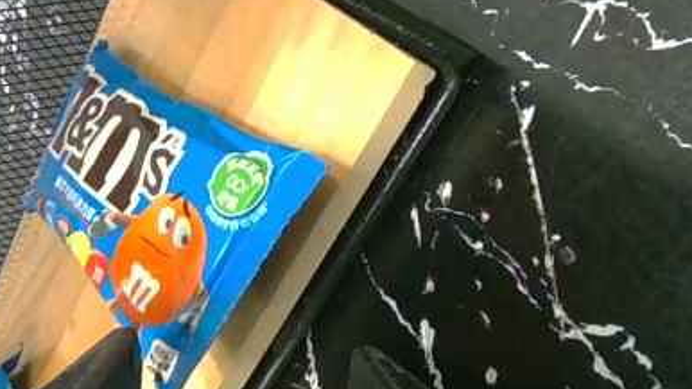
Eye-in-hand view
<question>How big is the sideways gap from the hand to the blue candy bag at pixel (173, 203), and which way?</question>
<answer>0.6 in to the left.</answer>
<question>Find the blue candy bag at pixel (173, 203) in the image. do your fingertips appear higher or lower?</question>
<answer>Lower.</answer>
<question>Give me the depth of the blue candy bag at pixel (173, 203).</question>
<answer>6.5 in.</answer>
